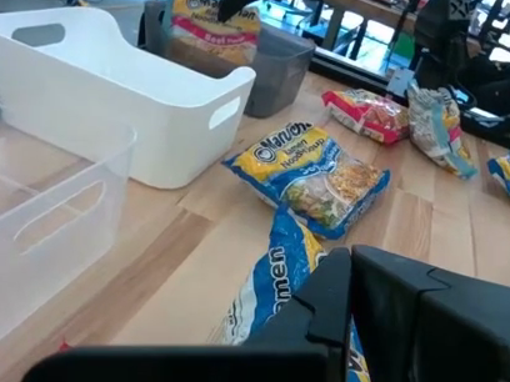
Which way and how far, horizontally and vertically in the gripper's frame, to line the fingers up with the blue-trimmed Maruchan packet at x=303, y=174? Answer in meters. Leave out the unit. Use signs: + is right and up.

-0.02, -0.05

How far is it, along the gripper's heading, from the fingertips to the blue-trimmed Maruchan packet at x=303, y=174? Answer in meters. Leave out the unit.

0.25

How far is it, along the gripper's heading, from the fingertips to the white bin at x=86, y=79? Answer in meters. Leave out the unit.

0.21

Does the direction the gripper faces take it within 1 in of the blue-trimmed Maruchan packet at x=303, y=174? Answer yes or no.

no

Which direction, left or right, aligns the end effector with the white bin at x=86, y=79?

left

